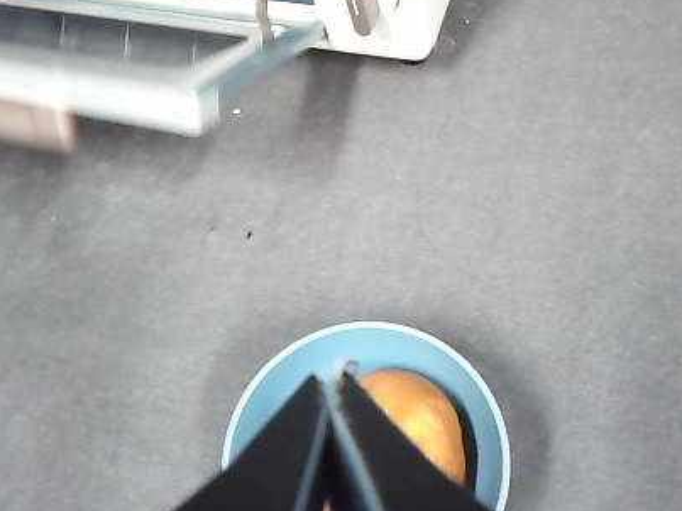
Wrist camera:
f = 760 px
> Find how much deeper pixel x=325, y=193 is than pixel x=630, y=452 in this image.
9.5 cm
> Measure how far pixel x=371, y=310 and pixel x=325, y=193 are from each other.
8.2 cm
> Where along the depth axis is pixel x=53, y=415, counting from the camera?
41.1 cm
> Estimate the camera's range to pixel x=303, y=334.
41.4 cm
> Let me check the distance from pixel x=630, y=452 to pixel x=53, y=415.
29.4 cm
